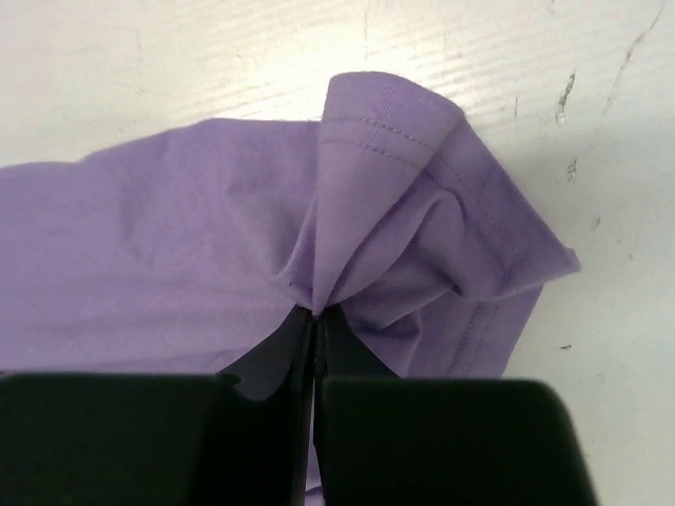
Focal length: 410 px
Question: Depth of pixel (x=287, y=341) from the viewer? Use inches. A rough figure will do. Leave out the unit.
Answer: 4

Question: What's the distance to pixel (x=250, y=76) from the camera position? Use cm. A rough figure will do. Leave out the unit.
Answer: 15

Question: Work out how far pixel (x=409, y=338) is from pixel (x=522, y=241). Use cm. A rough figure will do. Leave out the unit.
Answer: 5

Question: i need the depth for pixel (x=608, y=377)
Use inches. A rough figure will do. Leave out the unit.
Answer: 6

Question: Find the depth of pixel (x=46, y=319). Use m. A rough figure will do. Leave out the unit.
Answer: 0.19

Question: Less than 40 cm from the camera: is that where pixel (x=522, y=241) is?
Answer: Yep.

